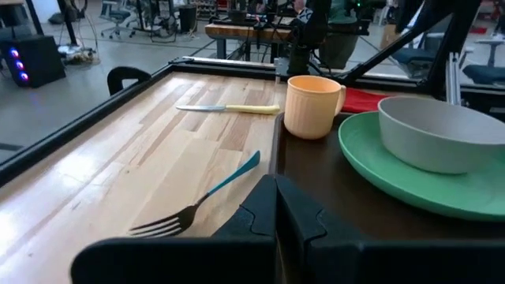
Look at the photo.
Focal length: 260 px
Q: I'm trying to aim at the fork — tell me the sideways and up/down shift. Answer in cm. A rough figure will do. Answer in a sentence.
A: The planar move that aligns the end effector with the fork is 10 cm to the left and 12 cm down.
Q: How far past the fingertips, in the pointing direction, is the knife in cm? A rough figure will do. Answer in a sentence.
A: The approach depth from the fingertips to the knife is about 42 cm.
Q: How far ahead of the fingertips is the fork, measured along the gripper's pointing direction in cm? A rough figure will do. Answer in a sentence.
A: In the pointing direction, the distance still to close between the jaws and the fork is 13 cm.
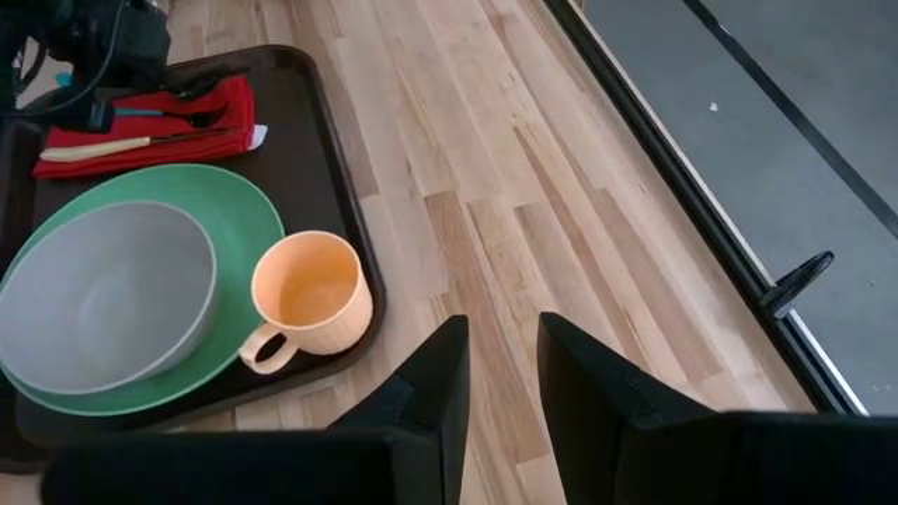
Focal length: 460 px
Q: How far past the fingertips, in the pointing direction, is the orange cup in cm? A rough figure will do. Answer in a sentence.
A: The approach depth from the fingertips to the orange cup is about 29 cm.
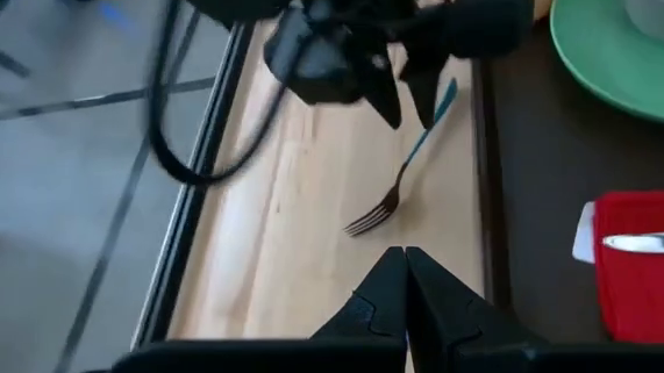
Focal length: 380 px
Q: How far past the fingertips, in the pointing direction, is the fork in cm? A rough figure will do. Answer in a sentence.
A: The approach depth from the fingertips to the fork is about 25 cm.
